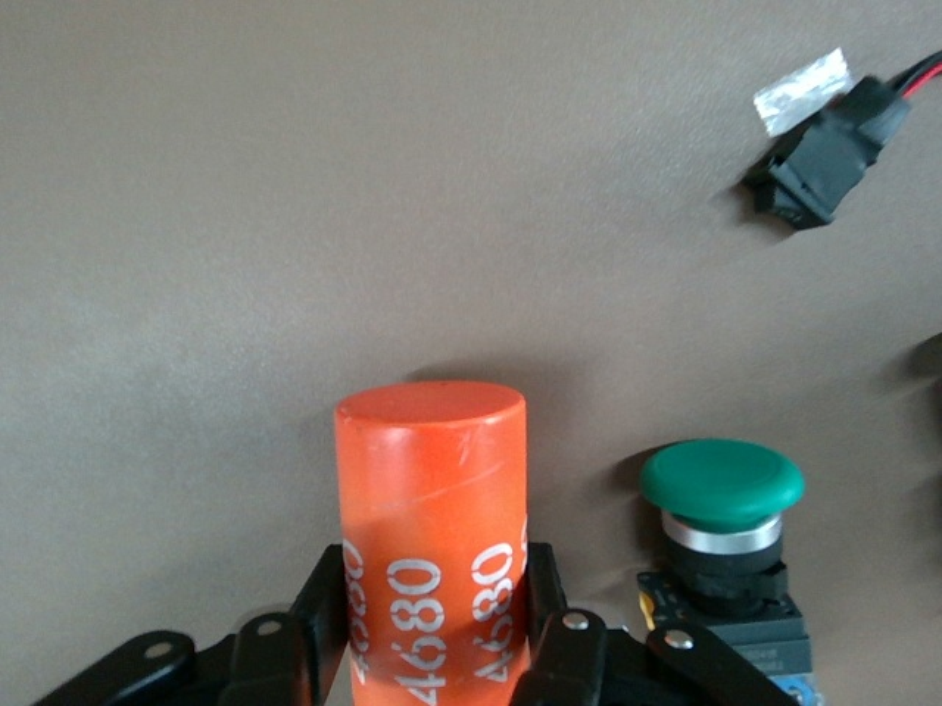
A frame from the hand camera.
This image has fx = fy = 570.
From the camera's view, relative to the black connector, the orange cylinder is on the left.
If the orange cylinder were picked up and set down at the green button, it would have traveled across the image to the right.
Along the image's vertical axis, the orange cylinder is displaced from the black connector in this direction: down.
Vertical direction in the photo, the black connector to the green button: down.
